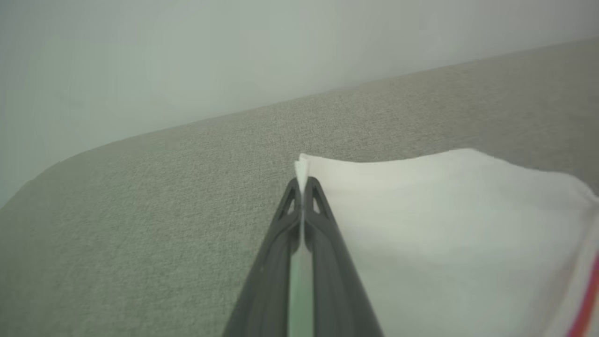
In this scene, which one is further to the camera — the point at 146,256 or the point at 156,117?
the point at 156,117

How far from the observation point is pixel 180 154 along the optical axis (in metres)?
0.19

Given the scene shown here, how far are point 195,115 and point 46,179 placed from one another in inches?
9.19

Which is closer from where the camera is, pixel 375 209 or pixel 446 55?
pixel 375 209

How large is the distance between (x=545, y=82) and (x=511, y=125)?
0.09 meters

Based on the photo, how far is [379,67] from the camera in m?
0.38

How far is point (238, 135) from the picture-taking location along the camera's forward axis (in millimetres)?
194

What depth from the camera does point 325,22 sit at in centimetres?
32.5

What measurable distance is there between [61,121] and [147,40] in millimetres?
247

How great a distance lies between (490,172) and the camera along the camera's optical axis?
127mm

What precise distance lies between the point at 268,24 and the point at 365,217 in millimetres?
324

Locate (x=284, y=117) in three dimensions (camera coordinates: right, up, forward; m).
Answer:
(-0.013, 0.055, 0.201)

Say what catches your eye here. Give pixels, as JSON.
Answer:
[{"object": "white sleeve", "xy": [444, 224]}]

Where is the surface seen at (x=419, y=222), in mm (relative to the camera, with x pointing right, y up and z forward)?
(63, -22, 117)

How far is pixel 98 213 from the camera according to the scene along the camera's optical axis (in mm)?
161

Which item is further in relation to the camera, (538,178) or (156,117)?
(156,117)

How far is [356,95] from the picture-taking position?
209 mm

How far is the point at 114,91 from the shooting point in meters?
0.37
